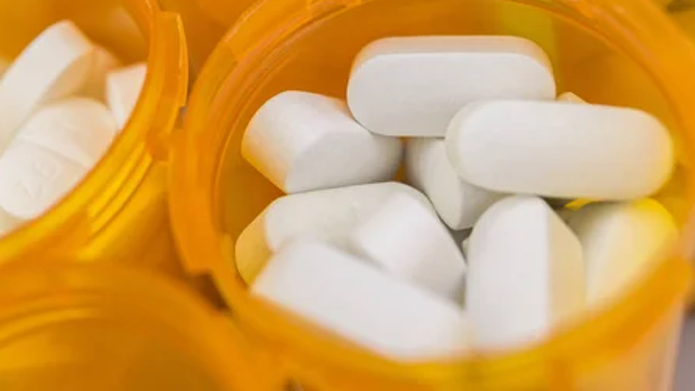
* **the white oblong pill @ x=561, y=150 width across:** 8 millimetres
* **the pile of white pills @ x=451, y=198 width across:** 35 millimetres
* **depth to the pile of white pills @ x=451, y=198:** 148 millimetres
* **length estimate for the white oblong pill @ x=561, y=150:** 18 millimetres
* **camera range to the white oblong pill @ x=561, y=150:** 142 millimetres
